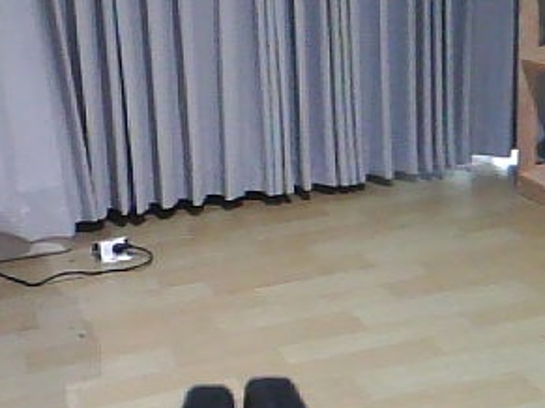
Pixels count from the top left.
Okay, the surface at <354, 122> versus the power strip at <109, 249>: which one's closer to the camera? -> the power strip at <109, 249>
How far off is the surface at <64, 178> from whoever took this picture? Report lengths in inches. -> around 103 in
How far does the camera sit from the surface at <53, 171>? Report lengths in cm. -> around 258 cm
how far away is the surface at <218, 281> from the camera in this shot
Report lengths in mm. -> around 2384 mm
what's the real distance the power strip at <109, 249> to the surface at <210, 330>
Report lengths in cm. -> around 55 cm
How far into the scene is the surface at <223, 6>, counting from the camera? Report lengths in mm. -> around 2743 mm
